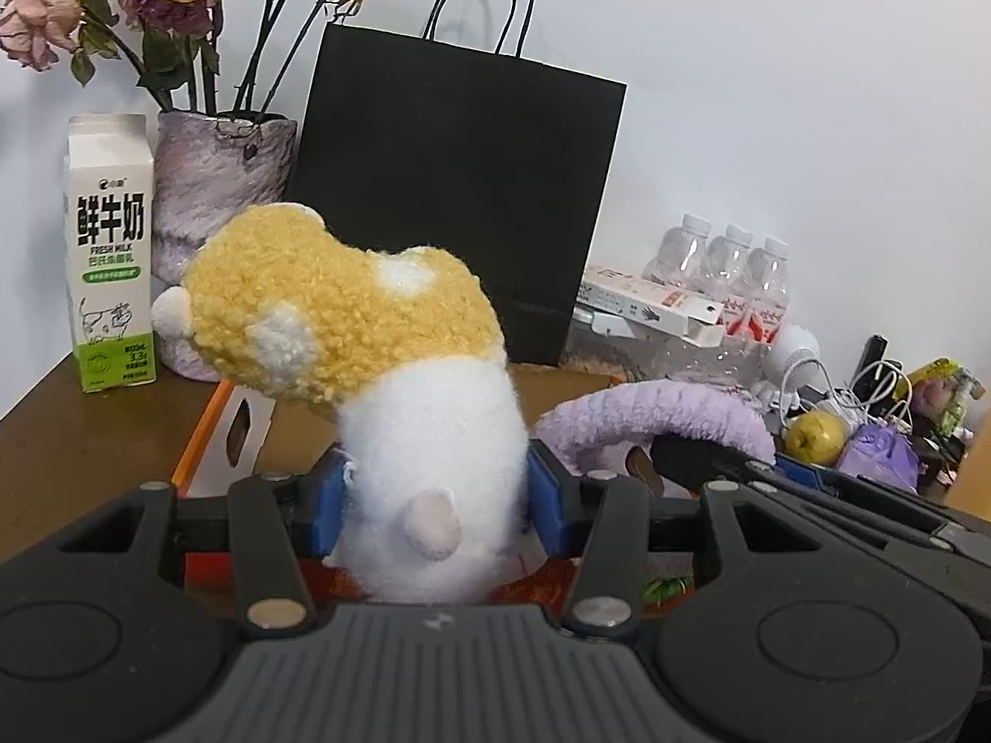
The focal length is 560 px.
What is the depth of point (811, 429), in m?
0.504
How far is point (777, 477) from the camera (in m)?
0.134
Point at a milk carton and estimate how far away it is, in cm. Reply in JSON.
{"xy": [110, 163], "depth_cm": 37.2}
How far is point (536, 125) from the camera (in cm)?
42.6
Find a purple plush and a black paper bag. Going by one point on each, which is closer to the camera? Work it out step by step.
Purple plush: pixel (631, 411), depth ≈ 18.5 cm
Black paper bag: pixel (482, 156), depth ≈ 43.6 cm
Depths: 18.5 < 43.6
Closer to the camera: purple plush
